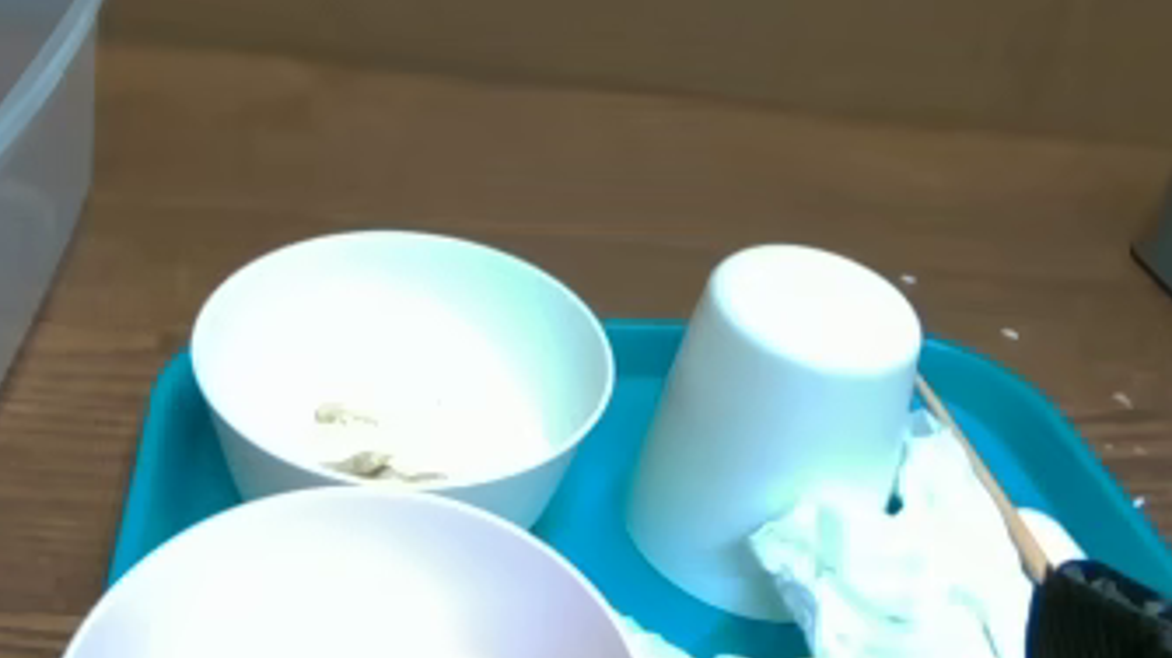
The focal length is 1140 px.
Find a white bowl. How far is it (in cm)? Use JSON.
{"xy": [351, 600], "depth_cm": 25.3}
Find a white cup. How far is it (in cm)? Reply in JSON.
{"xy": [785, 407], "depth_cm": 28.5}
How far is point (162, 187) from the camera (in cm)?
47.8
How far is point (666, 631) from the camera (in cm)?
30.5
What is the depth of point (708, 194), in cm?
53.4
